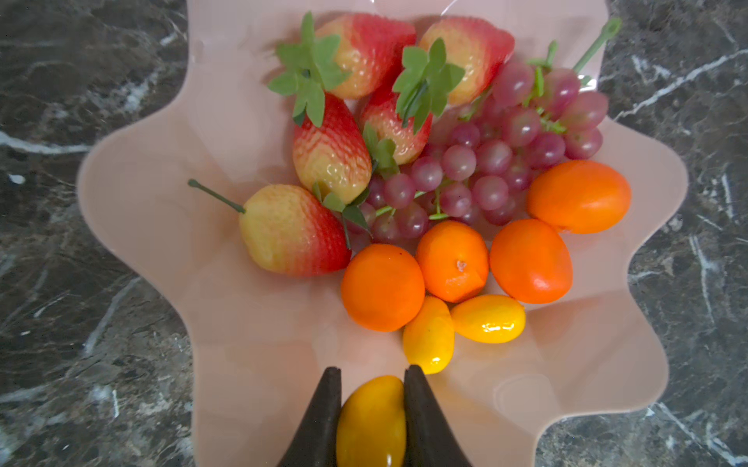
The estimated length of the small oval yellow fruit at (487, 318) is 0.036 meters.
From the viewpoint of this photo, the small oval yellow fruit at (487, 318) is 0.134 meters away.
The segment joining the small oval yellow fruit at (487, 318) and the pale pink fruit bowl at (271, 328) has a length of 0.105 meters.
